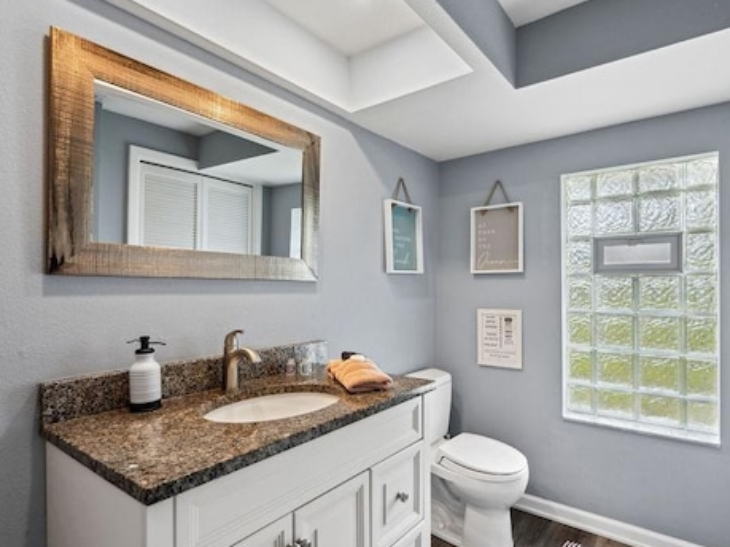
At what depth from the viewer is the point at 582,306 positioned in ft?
6.99

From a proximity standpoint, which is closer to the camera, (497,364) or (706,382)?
(706,382)

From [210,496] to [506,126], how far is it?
2.03 metres

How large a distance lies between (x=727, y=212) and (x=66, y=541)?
103 inches

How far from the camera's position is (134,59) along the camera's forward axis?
1348 mm

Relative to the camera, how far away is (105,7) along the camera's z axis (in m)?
1.31

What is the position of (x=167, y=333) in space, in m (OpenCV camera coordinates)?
(-0.64, 0.20, 1.40)

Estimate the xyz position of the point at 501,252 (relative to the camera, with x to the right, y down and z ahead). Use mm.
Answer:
(822, -122, 2384)

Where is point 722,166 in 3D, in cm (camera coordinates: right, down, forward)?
(162, -48, 174)

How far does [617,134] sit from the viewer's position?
2.03 m

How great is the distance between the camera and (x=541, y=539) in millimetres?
1950

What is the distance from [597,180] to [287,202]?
1.61 meters

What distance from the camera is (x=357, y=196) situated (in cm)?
211

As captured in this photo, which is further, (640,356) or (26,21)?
(640,356)

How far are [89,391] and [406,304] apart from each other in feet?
5.18

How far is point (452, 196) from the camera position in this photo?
2.65 m

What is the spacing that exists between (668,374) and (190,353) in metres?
2.14

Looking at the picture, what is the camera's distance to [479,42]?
1.45 m

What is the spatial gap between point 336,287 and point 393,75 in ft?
3.20

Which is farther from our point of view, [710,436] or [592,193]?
[592,193]

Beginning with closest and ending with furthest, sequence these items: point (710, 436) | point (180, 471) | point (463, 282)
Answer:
point (180, 471) < point (710, 436) < point (463, 282)

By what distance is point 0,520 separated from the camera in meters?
1.07

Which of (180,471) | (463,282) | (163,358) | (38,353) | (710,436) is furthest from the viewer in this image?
(463,282)
